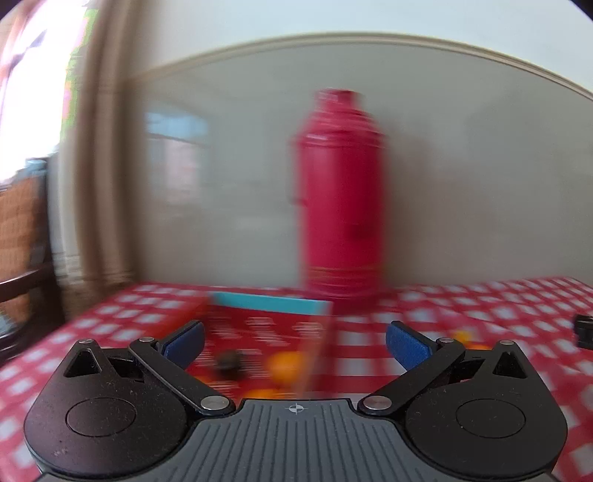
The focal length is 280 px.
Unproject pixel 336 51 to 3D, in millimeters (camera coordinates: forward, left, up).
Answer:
(477, -88, 448)

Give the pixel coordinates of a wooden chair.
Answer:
(22, 237)

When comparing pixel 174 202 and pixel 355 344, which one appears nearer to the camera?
pixel 355 344

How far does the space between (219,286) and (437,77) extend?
69.7cm

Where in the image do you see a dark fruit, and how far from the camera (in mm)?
(230, 362), 276 mm

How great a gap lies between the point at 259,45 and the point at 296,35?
0.287 ft

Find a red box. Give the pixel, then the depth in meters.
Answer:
(267, 330), 0.382 meters

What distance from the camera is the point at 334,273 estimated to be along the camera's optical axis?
0.426 m

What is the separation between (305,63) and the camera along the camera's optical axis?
0.495 m

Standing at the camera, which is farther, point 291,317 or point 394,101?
point 394,101

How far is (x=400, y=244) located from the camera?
0.551 meters

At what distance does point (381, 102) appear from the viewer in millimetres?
491

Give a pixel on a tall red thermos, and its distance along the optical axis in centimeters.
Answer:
[343, 197], 39.0 centimeters

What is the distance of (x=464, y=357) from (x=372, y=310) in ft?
1.220

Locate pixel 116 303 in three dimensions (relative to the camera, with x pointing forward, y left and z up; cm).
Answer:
(47.9, 37.2, -9.8)

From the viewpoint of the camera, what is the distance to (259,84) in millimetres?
519

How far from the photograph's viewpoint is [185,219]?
61.2 cm

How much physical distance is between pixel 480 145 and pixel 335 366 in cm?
54.3

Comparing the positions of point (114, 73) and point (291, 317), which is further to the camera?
point (114, 73)

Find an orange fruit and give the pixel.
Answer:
(287, 365)

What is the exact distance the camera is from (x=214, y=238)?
24.05 inches

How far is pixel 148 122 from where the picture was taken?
575mm
